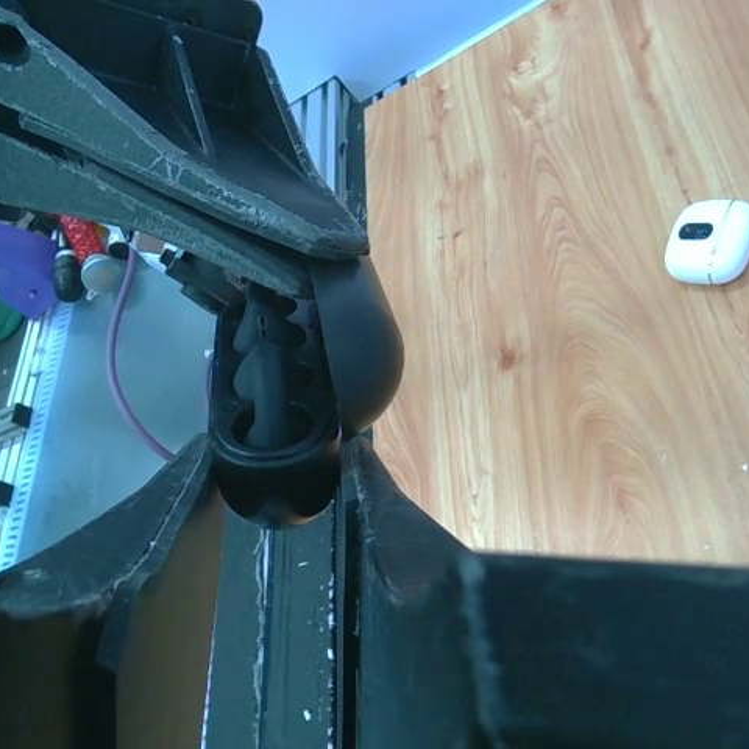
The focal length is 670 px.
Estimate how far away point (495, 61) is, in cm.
61.0
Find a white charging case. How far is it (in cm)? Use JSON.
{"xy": [717, 227], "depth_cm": 39.4}
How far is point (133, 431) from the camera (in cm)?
73.8
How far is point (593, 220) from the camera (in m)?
0.478
